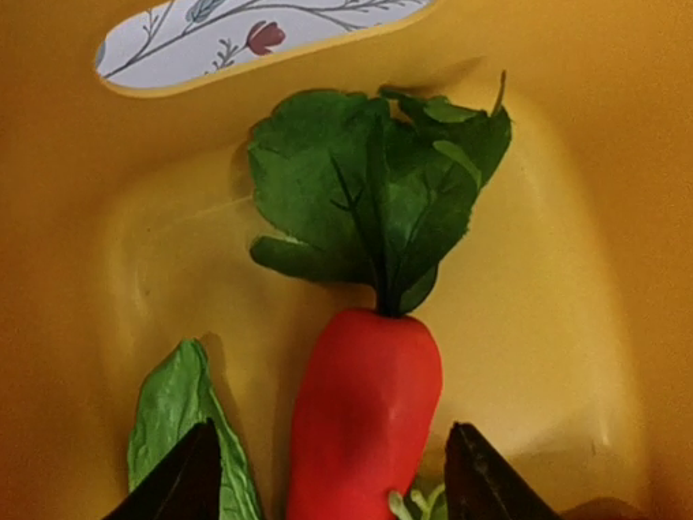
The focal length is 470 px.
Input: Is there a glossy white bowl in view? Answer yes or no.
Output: no
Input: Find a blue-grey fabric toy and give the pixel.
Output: The camera can't see the blue-grey fabric toy from here.
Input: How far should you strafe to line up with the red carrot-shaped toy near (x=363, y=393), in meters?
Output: 0.008 m right or so.
